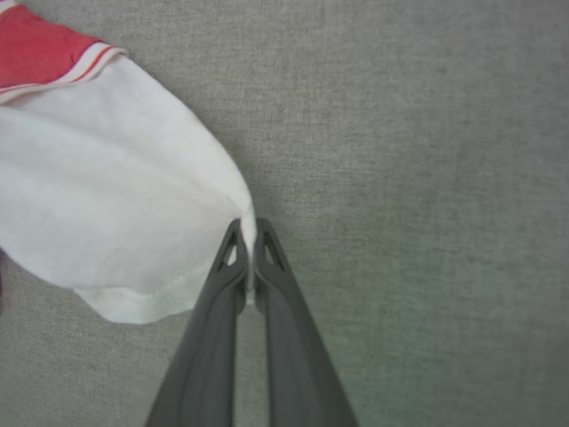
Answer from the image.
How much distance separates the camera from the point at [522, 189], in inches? The point at [522, 189] sits about 4.5 in away.
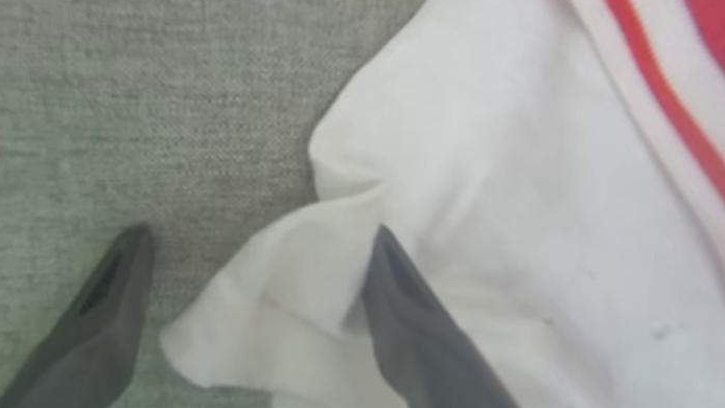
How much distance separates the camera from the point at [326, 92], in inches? The point at [326, 92] sits about 3.8 in away.
